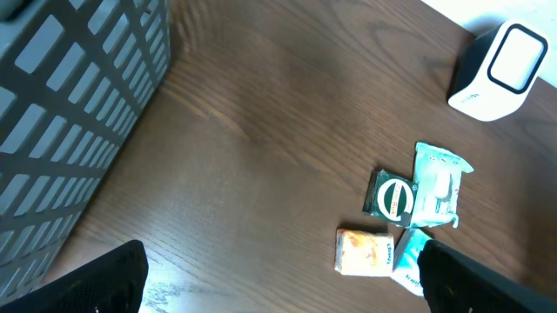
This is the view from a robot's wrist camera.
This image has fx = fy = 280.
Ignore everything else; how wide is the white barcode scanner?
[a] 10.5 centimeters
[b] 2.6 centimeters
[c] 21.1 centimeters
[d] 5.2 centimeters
a

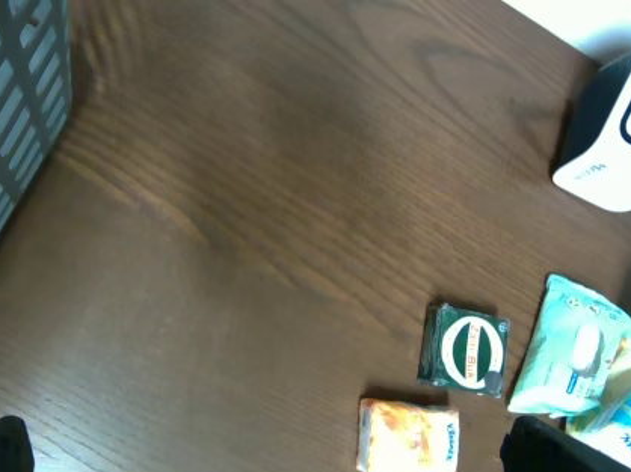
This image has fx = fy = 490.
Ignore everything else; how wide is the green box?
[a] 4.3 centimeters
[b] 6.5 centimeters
b

